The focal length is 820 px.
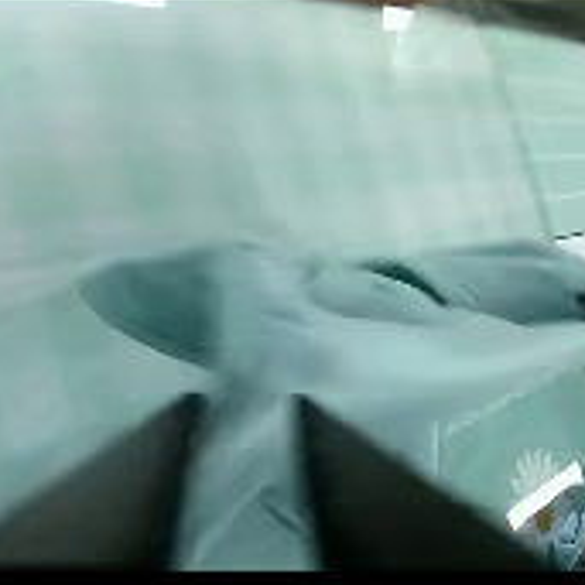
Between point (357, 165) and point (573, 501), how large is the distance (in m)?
0.394

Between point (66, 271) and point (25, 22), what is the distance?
0.165m

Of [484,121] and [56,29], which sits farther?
[484,121]

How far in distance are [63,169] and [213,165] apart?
12.5 cm

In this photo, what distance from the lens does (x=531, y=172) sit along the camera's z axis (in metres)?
0.943

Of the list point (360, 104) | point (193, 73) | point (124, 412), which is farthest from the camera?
point (360, 104)

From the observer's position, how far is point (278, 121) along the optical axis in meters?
0.655

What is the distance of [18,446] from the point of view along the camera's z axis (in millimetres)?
415

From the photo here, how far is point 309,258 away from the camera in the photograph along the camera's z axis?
2.063 feet

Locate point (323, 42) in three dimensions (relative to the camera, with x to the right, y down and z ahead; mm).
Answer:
(27, -223, 737)

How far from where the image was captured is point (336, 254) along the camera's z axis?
2.143 ft

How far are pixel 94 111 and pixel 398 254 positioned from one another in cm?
30.2

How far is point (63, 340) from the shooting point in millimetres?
453

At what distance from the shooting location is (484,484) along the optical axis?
71.4 cm

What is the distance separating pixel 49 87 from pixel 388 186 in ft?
1.085

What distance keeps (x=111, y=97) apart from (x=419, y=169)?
340mm

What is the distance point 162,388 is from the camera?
0.494 metres

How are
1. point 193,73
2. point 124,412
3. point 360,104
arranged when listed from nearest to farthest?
point 124,412 < point 193,73 < point 360,104

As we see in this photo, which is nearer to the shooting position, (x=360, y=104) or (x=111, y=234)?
(x=111, y=234)

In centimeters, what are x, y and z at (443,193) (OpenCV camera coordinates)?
(14.4, -9.5, 79.5)

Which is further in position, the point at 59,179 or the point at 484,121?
the point at 484,121

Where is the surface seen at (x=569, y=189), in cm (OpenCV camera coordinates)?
(33.2, -12.3, 99.9)

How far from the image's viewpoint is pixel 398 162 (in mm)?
758
